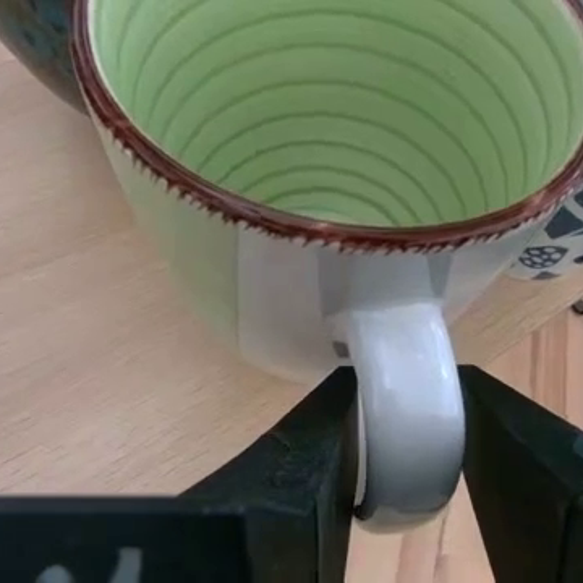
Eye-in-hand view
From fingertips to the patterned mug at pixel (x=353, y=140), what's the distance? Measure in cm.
7.2 cm
